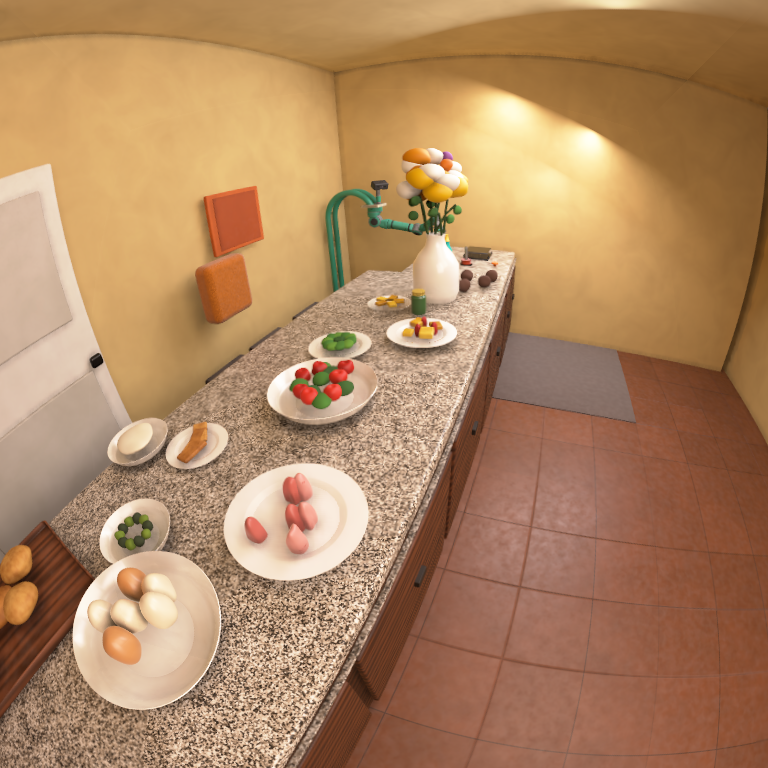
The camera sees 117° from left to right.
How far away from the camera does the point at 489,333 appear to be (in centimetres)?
206.7

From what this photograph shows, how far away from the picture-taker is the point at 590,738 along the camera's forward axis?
88.5 cm

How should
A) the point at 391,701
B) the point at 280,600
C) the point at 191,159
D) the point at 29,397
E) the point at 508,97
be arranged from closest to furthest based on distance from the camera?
the point at 280,600, the point at 391,701, the point at 29,397, the point at 191,159, the point at 508,97

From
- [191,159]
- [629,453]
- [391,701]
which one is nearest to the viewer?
[391,701]

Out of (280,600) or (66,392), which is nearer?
(280,600)

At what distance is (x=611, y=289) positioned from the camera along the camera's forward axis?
3266 millimetres

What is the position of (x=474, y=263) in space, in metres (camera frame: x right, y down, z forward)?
(0.798, -1.062, 3.135)

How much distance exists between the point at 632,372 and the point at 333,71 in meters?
4.422

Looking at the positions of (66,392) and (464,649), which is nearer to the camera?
(464,649)

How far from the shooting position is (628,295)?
3.213m

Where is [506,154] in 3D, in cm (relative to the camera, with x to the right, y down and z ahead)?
(117.3, -219.7, 300.5)

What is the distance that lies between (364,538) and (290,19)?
2970 millimetres

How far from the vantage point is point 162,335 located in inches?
84.34

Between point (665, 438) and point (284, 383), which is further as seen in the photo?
point (665, 438)

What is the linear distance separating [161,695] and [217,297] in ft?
6.990

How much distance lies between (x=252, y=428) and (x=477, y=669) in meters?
1.413

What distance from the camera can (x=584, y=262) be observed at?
325.5cm

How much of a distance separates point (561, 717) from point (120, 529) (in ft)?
5.959

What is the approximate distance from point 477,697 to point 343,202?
14.558 feet

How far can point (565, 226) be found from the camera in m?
3.153

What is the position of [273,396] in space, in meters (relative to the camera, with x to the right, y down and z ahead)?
(-0.438, 0.050, 1.446)

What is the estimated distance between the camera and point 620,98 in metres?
2.236

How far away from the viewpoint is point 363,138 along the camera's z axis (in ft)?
11.212
